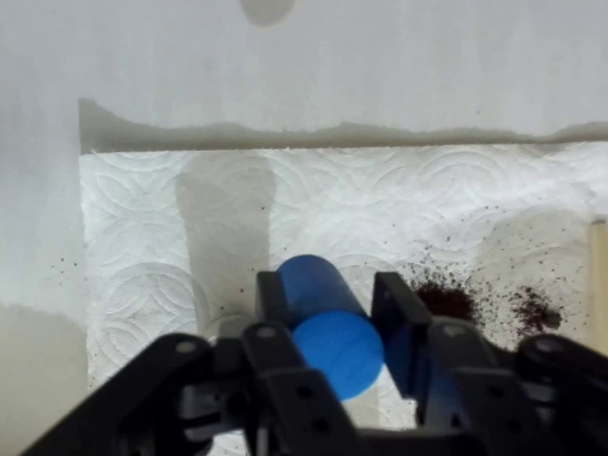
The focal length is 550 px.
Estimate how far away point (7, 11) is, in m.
0.252
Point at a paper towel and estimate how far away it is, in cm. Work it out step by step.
Pixel: (476, 213)
Endpoints: (87, 270), (586, 250)
Span in the image = √((586 − 87)² + (270 − 250)²) = 499 px
Physical span ≈ 25.9 cm
Distance from the camera = focal length × physical span ÷ span in the image = 550 × 25.9 ÷ 499 = 28.5 cm
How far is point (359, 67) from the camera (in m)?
0.267
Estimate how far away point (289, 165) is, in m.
0.269
